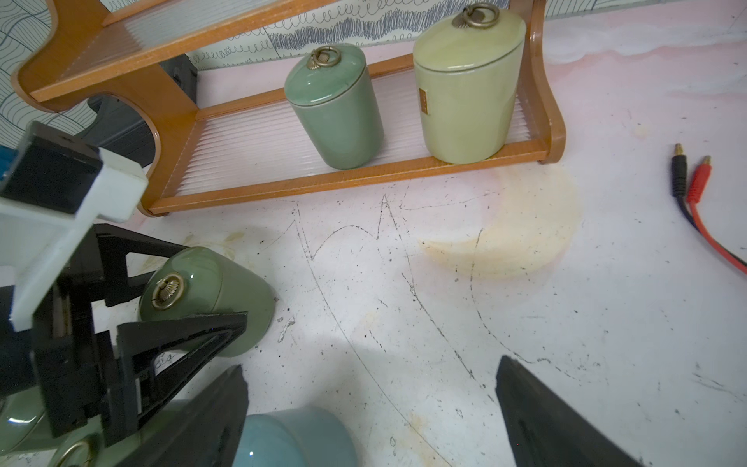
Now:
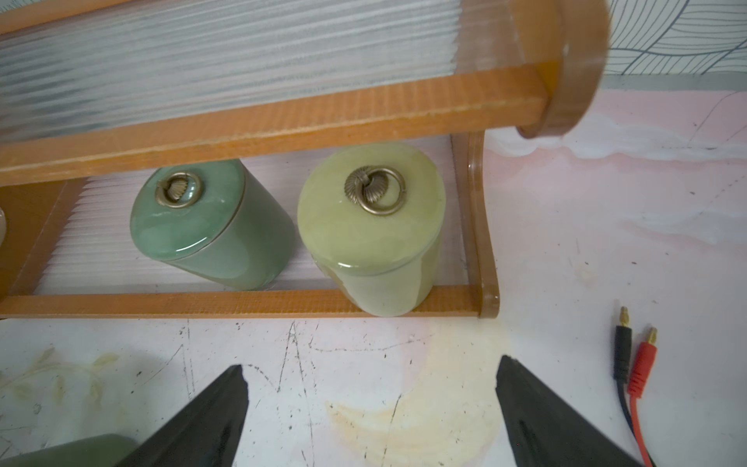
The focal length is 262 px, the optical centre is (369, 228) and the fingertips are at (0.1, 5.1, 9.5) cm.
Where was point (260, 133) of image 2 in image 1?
out of view
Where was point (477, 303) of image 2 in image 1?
[546, 146]
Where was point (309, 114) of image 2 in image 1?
out of view
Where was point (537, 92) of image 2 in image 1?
out of view
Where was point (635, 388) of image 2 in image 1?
[694, 196]
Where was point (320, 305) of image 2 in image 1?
[411, 167]
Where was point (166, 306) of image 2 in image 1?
[285, 186]
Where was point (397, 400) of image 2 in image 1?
[480, 232]
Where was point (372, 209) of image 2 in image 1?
[476, 23]
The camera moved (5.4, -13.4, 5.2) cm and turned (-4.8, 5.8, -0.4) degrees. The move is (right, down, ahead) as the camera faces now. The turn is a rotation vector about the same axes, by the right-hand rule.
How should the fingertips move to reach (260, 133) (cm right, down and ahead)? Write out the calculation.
Same point in image 1: out of view, so can't triangulate
Depth by eye ≈ 9.4 cm
Right of the camera ≈ -3.9 cm
Down from the camera ≈ -3.2 cm
From the fingertips = (right, down, depth) − fingertips = (-3.9, -3.2, 9.4) − (0.1, 5.1, 9.5) = (-4.0, -8.3, -0.1) cm
If I closed now, would that point be between the fingertips? no
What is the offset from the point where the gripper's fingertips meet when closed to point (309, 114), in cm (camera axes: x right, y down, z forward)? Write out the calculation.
Same point in image 1: out of view, so can't triangulate
Depth by eye ≈ 9.3 cm
Right of the camera ≈ -2.1 cm
Down from the camera ≈ -3.8 cm
From the fingertips = (right, down, depth) − fingertips = (-2.1, -3.8, 9.3) − (0.1, 5.1, 9.5) = (-2.2, -8.9, -0.2) cm
If I closed now, would that point be between the fingertips? no
